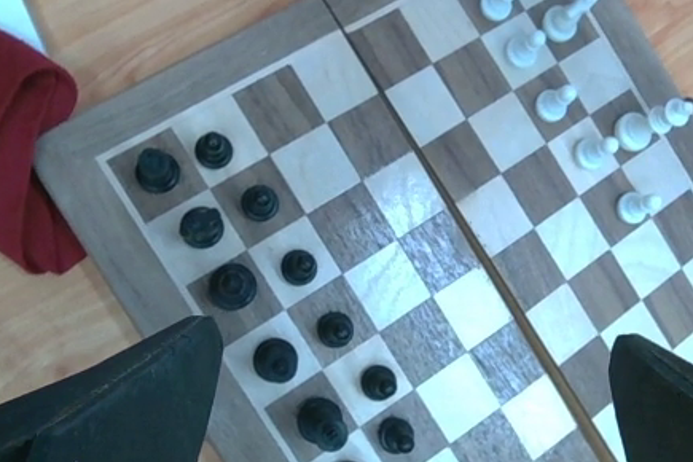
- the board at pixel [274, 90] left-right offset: Left by 6.5 cm
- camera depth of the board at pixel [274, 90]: 30.4 cm
